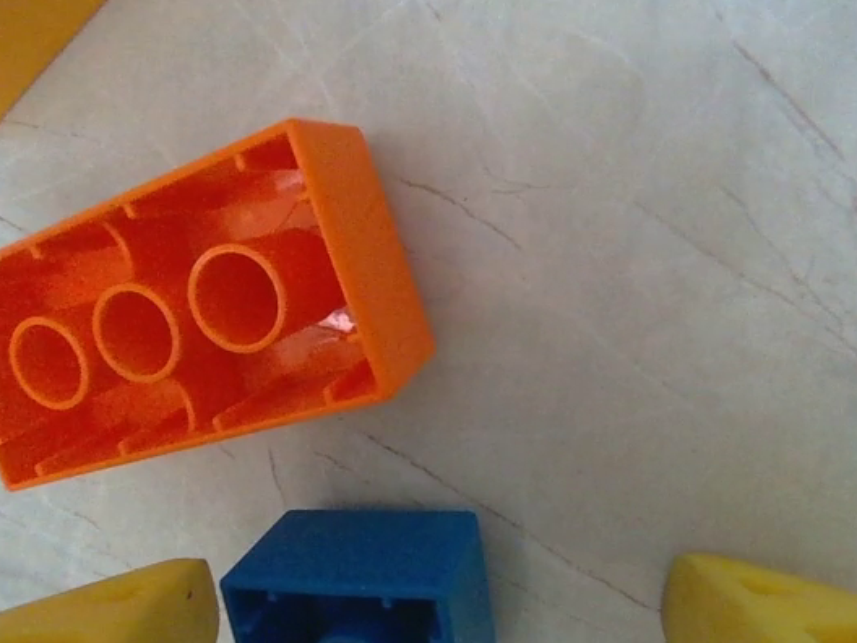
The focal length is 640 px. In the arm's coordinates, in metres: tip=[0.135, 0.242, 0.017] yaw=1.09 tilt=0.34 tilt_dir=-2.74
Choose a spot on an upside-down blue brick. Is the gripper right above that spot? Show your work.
Upside-down blue brick: at (364, 634)
Going straight down, the gripper lands at: (439, 590)
Offset right in the image: about -0.008 m
Offset up in the image: about -0.001 m
Image right, in the arm's axes = (cos(yaw), sin(yaw)) = (cos(1.09), sin(1.09)) = (0.462, 0.887)
Image up, in the arm's axes = (-sin(yaw), cos(yaw)) = (-0.887, 0.462)
Move = offset right * image right + offset up * image up = -0.008 * (0.462, 0.887) + (-0.001) * (-0.887, 0.462) = (-0.003, -0.008) m
Goal = tip + move = (0.135, 0.242) + (-0.003, -0.008) = (0.132, 0.234) m
Length of the move = sqrt((-0.003)^2 + (-0.008)^2) = 0.009 m
Lined up (within 0.02 m)? 0.009 < 0.02, so yes
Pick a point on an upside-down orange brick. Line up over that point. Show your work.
Upside-down orange brick: at (177, 348)
Going straight down, the gripper lands at: (439, 590)
Offset right in the image: about -0.030 m
Offset up in the image: about 0.038 m
Image right, in the arm's axes = (cos(yaw), sin(yaw)) = (cos(1.09), sin(1.09)) = (0.462, 0.887)
Image up, in the arm's axes = (-sin(yaw), cos(yaw)) = (-0.887, 0.462)
Move = offset right * image right + offset up * image up = -0.030 * (0.462, 0.887) + 0.038 * (-0.887, 0.462) = (-0.048, -0.009) m
Goal = tip + move = (0.135, 0.242) + (-0.048, -0.009) = (0.087, 0.233) m
Length of the move = sqrt((-0.048)^2 + (-0.009)^2) = 0.049 m
Already lined up (within 0.02 m)? 0.049 >= 0.02, so no
